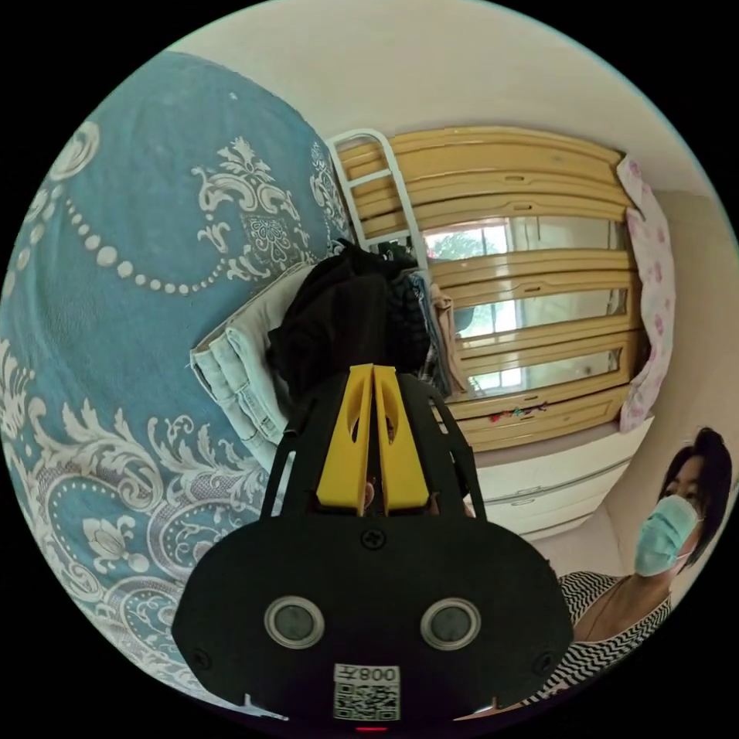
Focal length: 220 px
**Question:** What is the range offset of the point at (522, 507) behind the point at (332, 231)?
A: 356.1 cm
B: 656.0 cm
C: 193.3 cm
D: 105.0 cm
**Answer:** D

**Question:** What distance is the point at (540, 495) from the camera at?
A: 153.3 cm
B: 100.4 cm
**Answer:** A

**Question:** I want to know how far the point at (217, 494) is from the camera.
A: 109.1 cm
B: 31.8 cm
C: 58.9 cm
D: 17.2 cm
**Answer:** D

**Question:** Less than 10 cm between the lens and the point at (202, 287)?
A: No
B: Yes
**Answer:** A

